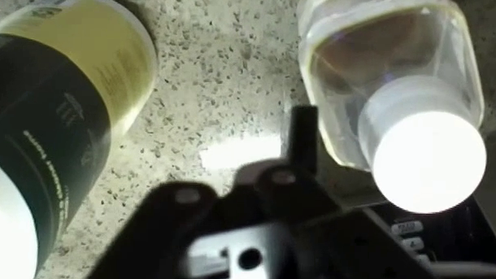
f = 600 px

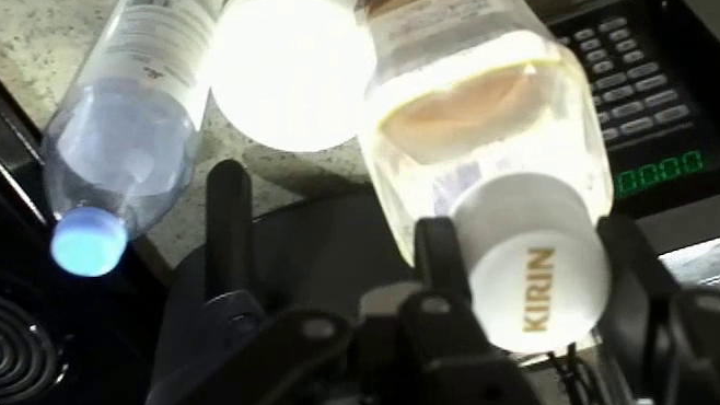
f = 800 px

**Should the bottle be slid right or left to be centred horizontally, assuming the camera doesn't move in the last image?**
left

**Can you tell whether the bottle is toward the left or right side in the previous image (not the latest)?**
right

